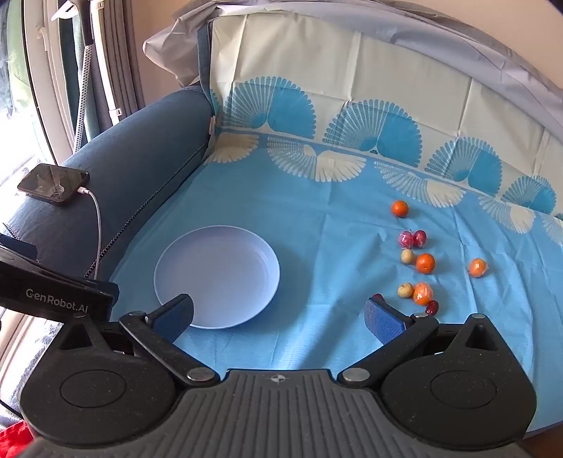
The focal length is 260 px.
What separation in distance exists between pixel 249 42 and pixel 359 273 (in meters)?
0.632

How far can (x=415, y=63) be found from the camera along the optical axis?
497 millimetres

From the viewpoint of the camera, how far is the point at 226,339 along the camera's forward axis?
1.125 ft

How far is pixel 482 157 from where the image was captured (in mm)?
564

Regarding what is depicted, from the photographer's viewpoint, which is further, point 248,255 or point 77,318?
point 248,255

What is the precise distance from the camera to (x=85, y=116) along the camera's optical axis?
2.129ft

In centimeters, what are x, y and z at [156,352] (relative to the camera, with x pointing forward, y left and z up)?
(6.5, 3.5, -3.3)

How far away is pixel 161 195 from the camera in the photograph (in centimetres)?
52.8

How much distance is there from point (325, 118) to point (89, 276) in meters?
0.642

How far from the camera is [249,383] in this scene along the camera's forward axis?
54 millimetres

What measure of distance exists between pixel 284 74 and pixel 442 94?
16.67 inches

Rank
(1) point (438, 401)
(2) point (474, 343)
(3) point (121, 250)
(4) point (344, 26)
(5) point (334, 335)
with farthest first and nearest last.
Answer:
(4) point (344, 26)
(3) point (121, 250)
(5) point (334, 335)
(2) point (474, 343)
(1) point (438, 401)

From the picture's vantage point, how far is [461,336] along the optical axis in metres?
0.067

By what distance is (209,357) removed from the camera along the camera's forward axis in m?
0.323

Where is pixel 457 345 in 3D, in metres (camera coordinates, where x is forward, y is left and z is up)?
(0.062, -0.054, -0.033)

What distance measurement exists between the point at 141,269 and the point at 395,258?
448 millimetres

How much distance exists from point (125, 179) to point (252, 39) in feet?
1.602

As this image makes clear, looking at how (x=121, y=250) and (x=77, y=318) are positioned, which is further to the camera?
(x=121, y=250)

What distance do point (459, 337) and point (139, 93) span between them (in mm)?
1229

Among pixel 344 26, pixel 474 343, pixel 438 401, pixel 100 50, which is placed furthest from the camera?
pixel 100 50

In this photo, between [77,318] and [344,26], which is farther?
[344,26]

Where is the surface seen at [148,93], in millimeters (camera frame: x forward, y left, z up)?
(910, 561, 611)

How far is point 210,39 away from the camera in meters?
0.577
